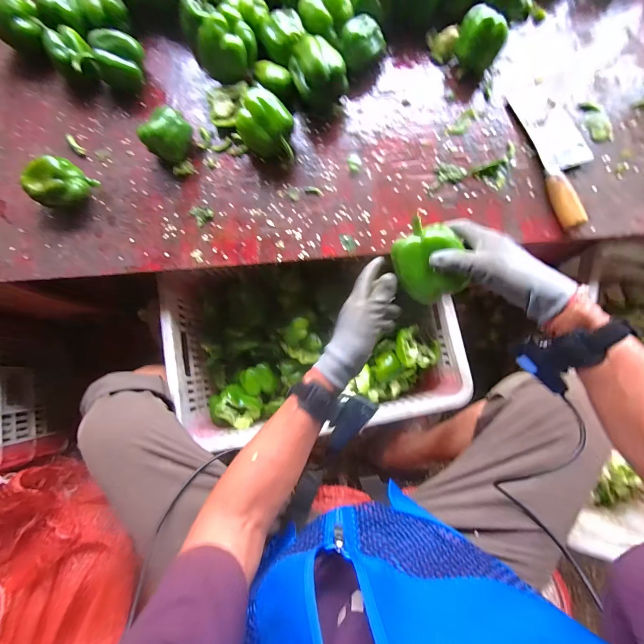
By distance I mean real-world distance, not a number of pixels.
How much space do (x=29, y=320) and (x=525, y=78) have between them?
3.801 feet

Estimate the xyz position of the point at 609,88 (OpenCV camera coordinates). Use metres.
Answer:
(0.485, -0.394, 0.530)

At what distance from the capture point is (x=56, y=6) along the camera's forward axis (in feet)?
1.724

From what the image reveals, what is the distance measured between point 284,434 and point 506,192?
490 mm

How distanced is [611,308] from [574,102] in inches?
16.85

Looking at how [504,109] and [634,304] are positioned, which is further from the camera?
[634,304]

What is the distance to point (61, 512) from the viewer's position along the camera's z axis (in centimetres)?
75.3

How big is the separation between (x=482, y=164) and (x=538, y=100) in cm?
16.7

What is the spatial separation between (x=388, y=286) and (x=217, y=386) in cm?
48.3

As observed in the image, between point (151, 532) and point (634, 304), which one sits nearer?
point (151, 532)

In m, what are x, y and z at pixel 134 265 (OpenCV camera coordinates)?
(-0.311, -0.094, 0.521)

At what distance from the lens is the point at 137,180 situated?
54.2 cm

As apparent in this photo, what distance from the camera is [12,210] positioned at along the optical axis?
0.548 metres

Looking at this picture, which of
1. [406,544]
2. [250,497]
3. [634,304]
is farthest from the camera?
[634,304]

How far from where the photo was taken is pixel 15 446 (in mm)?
718

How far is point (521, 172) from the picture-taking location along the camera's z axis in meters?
0.501

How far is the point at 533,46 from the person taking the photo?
0.552 meters

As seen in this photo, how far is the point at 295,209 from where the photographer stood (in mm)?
517

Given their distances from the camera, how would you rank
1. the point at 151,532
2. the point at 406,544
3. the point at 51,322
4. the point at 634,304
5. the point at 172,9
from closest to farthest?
the point at 406,544
the point at 151,532
the point at 172,9
the point at 634,304
the point at 51,322

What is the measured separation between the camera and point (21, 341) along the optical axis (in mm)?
749

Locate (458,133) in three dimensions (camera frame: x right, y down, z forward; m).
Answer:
(0.229, -0.316, 0.525)

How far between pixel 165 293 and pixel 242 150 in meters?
0.292

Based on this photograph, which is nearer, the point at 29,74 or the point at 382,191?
the point at 382,191
